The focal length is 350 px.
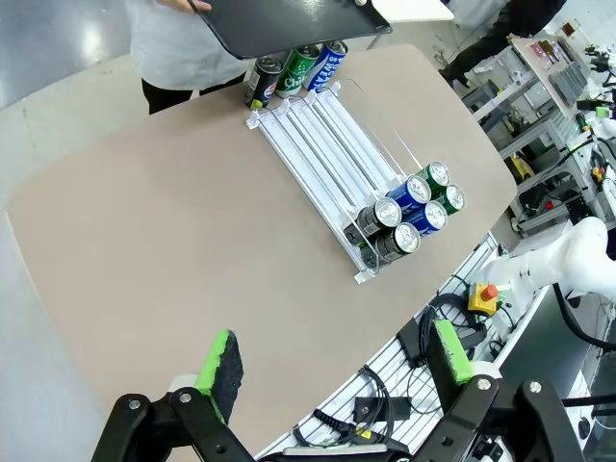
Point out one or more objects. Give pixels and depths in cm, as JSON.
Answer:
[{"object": "red stop button", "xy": [488, 292], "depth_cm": 83.7}, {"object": "rack", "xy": [318, 144], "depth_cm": 69.3}]

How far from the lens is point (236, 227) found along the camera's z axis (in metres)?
0.58

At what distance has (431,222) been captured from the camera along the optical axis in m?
0.56

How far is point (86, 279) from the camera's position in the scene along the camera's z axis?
462 mm

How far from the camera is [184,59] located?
658mm

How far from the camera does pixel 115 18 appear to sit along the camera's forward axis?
160.0 cm

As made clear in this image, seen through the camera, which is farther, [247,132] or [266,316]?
[247,132]

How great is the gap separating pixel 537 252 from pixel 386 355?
1.694ft

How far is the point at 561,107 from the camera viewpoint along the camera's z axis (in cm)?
148.7

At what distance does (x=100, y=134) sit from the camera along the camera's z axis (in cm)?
140.3

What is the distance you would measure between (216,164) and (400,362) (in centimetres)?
61.2

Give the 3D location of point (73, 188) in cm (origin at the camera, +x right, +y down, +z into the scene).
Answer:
(-39.1, -7.9, 49.0)

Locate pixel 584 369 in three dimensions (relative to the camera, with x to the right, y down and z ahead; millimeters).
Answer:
(2494, 1203, 2242)

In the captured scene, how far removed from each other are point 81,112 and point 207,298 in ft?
4.80

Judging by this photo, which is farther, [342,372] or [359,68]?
[359,68]

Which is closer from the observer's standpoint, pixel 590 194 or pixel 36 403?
pixel 36 403

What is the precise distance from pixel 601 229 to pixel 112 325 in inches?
42.56

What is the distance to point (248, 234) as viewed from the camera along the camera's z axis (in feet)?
1.93
